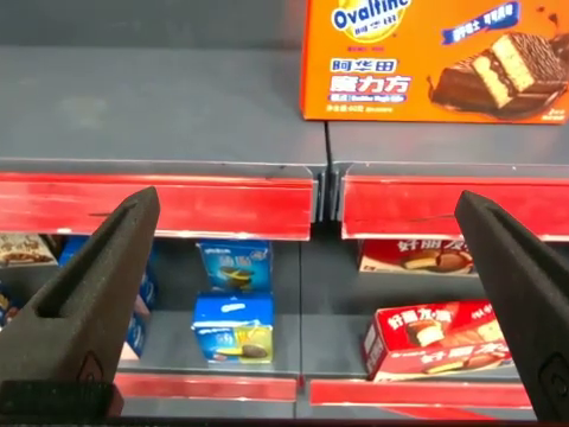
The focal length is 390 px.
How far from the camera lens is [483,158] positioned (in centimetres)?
23.5

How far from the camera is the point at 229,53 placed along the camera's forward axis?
309mm

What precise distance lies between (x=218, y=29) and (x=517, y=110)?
0.238 meters

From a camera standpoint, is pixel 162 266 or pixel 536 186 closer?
pixel 536 186

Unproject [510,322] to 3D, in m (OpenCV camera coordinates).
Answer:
(0.055, 0.027, 0.095)

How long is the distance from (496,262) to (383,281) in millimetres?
523

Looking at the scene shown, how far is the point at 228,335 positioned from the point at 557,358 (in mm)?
438

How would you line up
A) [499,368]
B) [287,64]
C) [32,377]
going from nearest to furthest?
[32,377] → [287,64] → [499,368]

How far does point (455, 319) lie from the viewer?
0.470 meters

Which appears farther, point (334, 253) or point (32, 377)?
point (334, 253)

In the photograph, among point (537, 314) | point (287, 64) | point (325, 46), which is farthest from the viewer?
point (287, 64)

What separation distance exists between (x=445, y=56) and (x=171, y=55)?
0.206 metres

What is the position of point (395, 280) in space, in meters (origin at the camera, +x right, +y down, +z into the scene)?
(0.173, 0.105, 0.607)

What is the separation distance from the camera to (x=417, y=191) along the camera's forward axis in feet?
0.746

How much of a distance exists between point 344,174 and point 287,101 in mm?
75

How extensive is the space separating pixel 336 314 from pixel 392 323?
123 mm

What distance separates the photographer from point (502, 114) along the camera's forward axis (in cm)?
25.2

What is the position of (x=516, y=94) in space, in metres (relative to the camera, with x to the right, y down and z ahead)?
(0.145, -0.075, 0.242)

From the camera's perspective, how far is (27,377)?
0.208 feet

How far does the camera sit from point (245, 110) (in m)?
0.264

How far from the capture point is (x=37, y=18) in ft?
1.136

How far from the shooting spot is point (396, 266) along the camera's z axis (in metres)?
0.601

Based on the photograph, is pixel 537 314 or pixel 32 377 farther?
pixel 537 314
